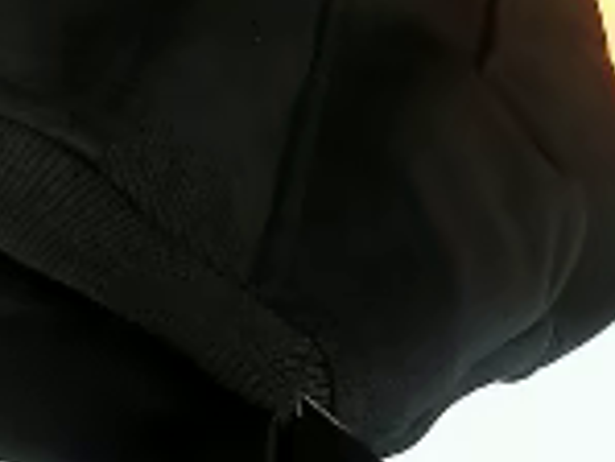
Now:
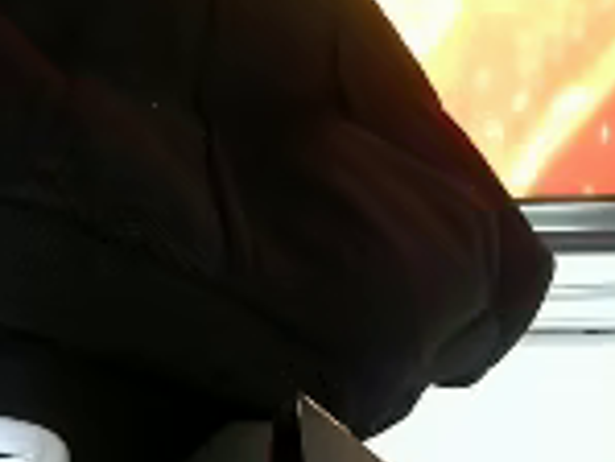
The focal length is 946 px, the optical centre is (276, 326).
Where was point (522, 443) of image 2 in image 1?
[583, 435]
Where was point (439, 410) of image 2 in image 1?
[507, 387]
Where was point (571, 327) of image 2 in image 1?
out of view
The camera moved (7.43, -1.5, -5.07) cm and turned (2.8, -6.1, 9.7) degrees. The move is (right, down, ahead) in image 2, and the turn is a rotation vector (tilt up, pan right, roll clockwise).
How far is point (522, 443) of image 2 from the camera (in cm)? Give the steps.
Match in image 1: (583, 435)
Lens distortion: small
Corrected for the turn = (583, 435) rotated by (-2.8, 6.1, -9.7) degrees = (719, 423)
Disparity in x = 719 - 522 = 197 px
Pixels from centre = 719 - 276 = 443 px
Depth = (focal length * move right - pixels from centre * move ahead) / disparity = (946 * 7.43 - 443 * (-5.07)) / 197 = (7028.78 - (-2246.01)) / 197 = 9274.79 / 197 = 47.1 cm
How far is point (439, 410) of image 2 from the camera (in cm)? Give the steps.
Match in image 1: (507, 387)
Lens distortion: small
Corrected for the turn = (507, 387) rotated by (-2.8, 6.1, -9.7) degrees = (629, 386)
Disparity in x = 629 - 439 = 190 px
Pixels from centre = 629 - 276 = 353 px
Depth = (focal length * move right - pixels from centre * move ahead) / disparity = (946 * 7.43 - 353 * (-5.07)) / 190 = (7028.78 - (-1789.71)) / 190 = 8818.49 / 190 = 46.4 cm
